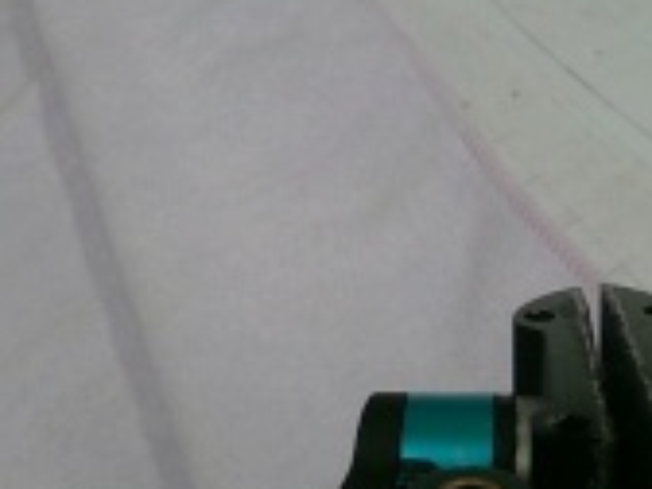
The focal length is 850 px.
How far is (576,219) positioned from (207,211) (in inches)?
4.13

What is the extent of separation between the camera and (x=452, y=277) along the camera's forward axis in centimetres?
21.3

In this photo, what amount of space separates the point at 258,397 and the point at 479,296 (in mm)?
59

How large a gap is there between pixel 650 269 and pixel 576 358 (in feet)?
0.39

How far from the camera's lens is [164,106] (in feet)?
0.96

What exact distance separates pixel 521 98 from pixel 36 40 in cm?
18.5

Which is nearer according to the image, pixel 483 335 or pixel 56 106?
pixel 483 335

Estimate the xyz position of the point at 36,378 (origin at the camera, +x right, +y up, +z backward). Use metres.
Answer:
(-0.072, -0.035, -0.232)

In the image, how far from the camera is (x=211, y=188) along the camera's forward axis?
0.854 ft

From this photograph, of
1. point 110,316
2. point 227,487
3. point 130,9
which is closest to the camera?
point 227,487

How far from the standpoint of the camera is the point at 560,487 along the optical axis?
0.254ft

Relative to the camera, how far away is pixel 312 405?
0.20 metres

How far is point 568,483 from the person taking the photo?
7.7 centimetres

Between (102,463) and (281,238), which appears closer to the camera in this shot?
(102,463)

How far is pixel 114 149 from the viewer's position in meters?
0.28

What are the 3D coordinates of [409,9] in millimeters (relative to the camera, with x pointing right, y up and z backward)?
(29, 78, -292)

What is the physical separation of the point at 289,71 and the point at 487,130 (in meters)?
0.07

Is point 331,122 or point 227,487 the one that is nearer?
point 227,487

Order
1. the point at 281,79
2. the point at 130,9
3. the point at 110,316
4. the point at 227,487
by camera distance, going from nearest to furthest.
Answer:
the point at 227,487, the point at 110,316, the point at 281,79, the point at 130,9

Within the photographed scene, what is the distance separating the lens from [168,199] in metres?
0.26

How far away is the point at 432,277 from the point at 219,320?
0.184 ft

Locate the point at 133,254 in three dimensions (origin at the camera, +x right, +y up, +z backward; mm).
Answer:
(-52, -4, -252)

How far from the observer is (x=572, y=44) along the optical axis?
0.848 ft
